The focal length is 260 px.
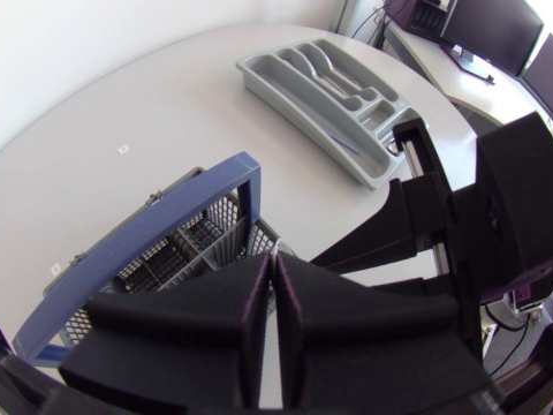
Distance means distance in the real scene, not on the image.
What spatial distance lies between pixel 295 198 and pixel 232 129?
170 mm

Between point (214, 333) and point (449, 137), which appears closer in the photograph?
point (214, 333)

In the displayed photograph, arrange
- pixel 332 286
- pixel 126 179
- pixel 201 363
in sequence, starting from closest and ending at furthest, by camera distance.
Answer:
pixel 201 363 → pixel 332 286 → pixel 126 179

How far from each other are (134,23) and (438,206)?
0.687 meters

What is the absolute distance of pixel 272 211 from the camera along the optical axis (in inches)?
15.04

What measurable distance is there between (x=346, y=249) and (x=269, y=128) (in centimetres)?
37.1

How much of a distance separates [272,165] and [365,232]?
31.1 centimetres

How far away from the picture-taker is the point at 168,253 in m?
0.305

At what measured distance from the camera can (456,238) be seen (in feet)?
0.307

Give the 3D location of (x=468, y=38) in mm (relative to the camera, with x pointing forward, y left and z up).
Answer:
(721, -846, 708)

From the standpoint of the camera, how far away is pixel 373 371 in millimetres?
40

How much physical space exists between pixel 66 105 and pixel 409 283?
26.48 inches

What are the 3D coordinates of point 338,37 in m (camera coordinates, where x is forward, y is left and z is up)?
(0.710, -0.207, 0.553)

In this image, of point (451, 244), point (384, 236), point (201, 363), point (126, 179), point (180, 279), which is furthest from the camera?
point (126, 179)

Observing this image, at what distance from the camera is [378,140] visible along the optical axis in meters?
0.473

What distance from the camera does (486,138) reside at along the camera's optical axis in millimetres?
60

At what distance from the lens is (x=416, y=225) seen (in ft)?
0.362

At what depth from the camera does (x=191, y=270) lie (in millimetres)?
223

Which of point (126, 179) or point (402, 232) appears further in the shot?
point (126, 179)

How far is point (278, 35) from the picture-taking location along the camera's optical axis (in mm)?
650

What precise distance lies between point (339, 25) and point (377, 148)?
0.584 metres

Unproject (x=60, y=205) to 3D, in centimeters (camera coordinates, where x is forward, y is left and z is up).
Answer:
(32.2, 35.5, -0.5)

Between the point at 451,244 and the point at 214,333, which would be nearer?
the point at 214,333
